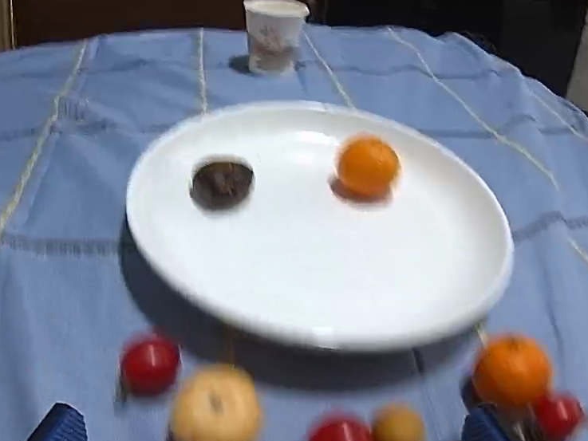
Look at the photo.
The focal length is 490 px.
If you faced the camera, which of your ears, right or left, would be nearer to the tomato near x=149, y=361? right
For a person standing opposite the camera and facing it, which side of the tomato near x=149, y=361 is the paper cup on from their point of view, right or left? left
